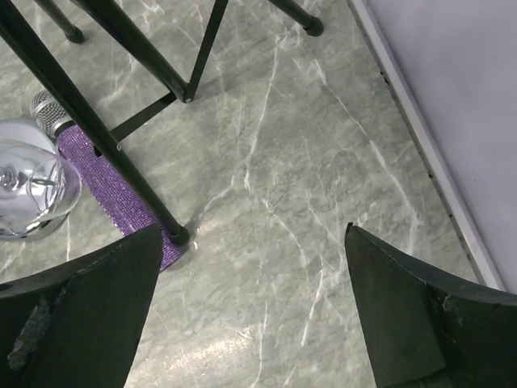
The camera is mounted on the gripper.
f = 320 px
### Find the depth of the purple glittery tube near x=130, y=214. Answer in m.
0.327 meters

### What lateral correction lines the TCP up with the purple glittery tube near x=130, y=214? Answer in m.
left by 0.134 meters

